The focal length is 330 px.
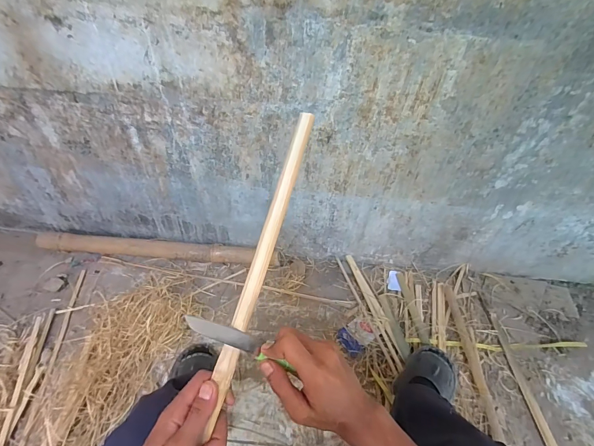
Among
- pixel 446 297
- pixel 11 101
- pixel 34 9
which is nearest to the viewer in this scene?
pixel 34 9

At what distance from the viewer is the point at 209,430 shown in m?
0.334

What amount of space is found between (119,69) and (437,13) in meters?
0.729

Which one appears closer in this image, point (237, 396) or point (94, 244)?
point (237, 396)

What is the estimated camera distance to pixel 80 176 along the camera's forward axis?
1.070 meters

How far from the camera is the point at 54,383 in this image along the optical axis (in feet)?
2.947

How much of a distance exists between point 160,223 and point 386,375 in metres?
0.923

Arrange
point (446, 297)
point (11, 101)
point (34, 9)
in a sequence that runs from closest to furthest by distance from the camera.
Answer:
point (34, 9) → point (11, 101) → point (446, 297)

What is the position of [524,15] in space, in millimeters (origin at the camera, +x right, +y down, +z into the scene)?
(461, -420, 652)

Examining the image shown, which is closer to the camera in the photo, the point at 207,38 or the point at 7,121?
the point at 207,38

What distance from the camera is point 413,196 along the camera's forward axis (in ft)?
3.298

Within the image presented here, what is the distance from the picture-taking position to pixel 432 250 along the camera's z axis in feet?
3.912

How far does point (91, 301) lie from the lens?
3.640ft

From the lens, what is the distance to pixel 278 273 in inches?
46.80

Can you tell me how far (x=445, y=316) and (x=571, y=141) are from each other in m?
0.630

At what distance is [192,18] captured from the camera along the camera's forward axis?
2.312 feet

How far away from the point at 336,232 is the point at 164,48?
741mm

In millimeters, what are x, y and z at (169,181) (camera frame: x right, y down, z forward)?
(-407, -132, 1046)

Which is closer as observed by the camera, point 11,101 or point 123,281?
point 11,101

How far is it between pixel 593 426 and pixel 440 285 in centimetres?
55.4

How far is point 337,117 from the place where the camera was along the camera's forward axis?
2.745 feet

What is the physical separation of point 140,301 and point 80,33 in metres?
0.723

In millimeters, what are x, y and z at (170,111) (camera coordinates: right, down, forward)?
(-333, -294, 867)
